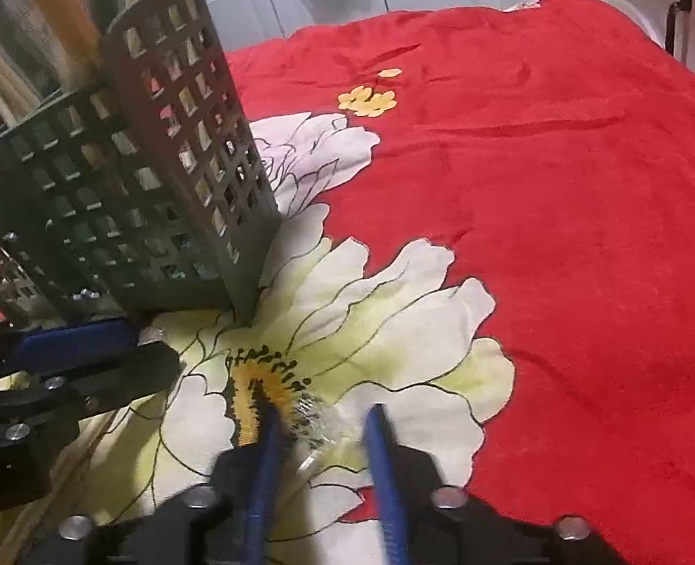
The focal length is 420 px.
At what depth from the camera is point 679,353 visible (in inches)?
3.86

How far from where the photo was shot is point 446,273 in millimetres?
144

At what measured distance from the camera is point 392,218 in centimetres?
16.9

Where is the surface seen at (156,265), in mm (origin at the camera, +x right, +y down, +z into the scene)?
(-73, -7, 148)

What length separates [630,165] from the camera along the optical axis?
6.10 inches

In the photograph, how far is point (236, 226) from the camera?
6.22 inches

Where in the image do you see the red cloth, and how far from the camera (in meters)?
[565,197], 0.153 meters

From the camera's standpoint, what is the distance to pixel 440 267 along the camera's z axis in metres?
0.146

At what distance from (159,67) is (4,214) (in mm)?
96

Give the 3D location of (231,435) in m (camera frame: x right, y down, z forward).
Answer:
(-0.037, 0.048, 0.123)

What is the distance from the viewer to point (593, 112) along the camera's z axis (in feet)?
0.615

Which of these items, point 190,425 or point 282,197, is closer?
point 190,425

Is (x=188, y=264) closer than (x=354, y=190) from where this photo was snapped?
Yes

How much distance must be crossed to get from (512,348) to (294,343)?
0.235ft

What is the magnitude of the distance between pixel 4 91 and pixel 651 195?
299 millimetres

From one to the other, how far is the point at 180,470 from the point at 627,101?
0.289 m

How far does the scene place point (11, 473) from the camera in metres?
0.072

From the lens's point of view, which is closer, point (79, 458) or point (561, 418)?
point (561, 418)
